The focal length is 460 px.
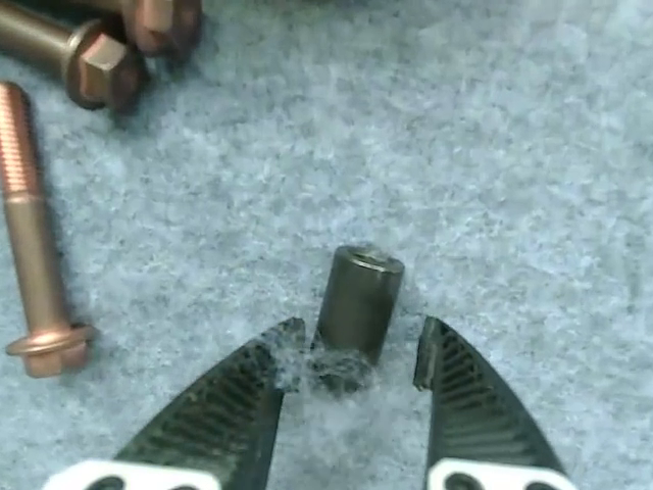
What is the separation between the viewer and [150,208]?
12.2 centimetres

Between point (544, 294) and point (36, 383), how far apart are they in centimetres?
14.5

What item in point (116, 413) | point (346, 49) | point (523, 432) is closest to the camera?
point (523, 432)

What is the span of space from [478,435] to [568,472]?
68 millimetres

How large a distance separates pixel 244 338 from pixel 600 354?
0.317ft

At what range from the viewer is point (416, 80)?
113 millimetres

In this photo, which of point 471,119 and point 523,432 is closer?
point 523,432

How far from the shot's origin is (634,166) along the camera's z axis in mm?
115

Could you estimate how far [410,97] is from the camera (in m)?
0.114

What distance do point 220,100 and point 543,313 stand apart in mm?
101

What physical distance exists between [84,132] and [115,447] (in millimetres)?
90

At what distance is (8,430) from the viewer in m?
0.136

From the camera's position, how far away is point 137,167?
0.395 feet

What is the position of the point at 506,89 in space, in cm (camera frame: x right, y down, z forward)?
(4.1, -3.8, 11.3)

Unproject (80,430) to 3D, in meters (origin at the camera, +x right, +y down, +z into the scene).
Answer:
(-0.076, 0.054, 0.135)

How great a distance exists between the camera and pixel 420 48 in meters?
0.112

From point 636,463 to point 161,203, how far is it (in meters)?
0.150

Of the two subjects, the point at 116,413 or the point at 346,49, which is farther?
the point at 116,413

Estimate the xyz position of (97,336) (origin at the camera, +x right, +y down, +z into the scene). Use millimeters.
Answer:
(-67, 25, 129)

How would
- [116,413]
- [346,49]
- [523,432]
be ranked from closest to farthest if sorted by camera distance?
[523,432] → [346,49] → [116,413]

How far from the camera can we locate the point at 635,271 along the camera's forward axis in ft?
0.393

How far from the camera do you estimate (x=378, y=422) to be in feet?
0.431
